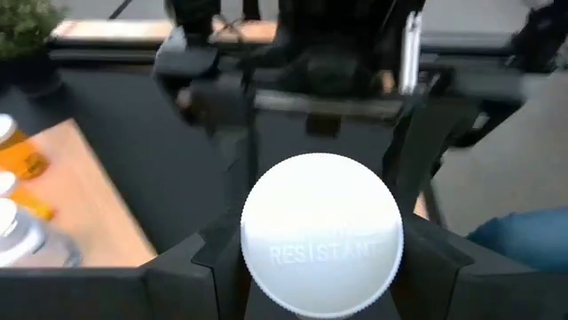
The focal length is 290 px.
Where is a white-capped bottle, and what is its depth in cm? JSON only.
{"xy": [36, 247], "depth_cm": 23.3}
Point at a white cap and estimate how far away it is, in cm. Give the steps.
Position in the image: (322, 220)
Opposite edges: (241, 236), (402, 236)
Apparent size = 402 - 241 = 161 px
Actual size: about 4.2 cm
Depth = focal length * actual size / apparent size = 290 * 4.2 / 161 = 7.6 cm
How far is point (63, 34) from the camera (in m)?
0.642
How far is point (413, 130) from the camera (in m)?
0.135
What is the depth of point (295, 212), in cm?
7.7
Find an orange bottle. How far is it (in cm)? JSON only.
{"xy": [22, 160], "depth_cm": 32.8}
